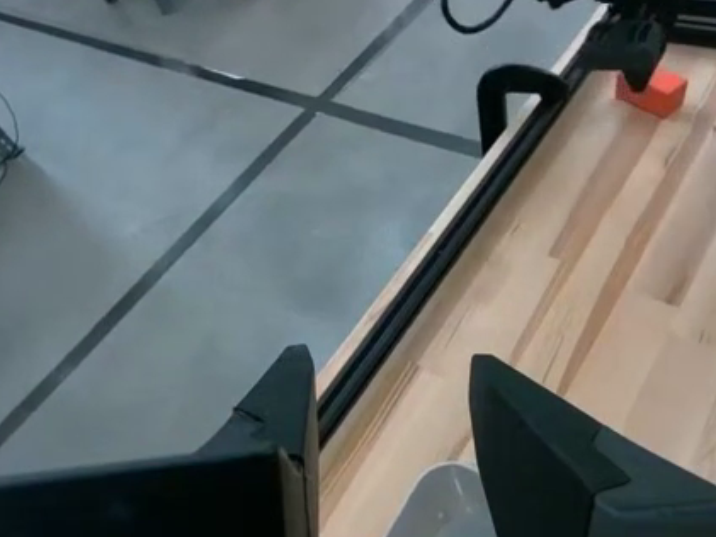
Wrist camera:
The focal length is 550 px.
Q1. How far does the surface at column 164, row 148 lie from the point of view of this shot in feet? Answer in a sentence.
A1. The distance between the lens and the surface at column 164, row 148 is 7.8 ft.

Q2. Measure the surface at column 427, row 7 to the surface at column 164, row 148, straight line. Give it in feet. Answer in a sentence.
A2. Measured in 3D, the distance from the surface at column 427, row 7 to the surface at column 164, row 148 is 4.4 ft.

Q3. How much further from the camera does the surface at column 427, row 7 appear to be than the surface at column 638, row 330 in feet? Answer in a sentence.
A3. From the viewpoint, the surface at column 427, row 7 is farther than the surface at column 638, row 330 by approximately 6.9 ft.

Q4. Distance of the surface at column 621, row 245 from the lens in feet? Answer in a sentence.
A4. Along the camera's viewing axis, the surface at column 621, row 245 is 1.5 ft out.

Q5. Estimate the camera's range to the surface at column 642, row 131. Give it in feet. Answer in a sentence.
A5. The surface at column 642, row 131 sits 1.8 ft from the camera.

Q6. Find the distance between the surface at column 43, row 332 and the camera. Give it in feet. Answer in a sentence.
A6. In camera coordinates, the surface at column 43, row 332 has a depth of 6.2 ft.

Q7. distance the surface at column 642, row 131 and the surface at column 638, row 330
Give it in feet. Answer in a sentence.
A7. Taking depth into account, the surface at column 642, row 131 and the surface at column 638, row 330 are 0.8 ft apart.

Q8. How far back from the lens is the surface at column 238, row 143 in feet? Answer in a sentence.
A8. The camera depth at the surface at column 238, row 143 is 7.4 ft.

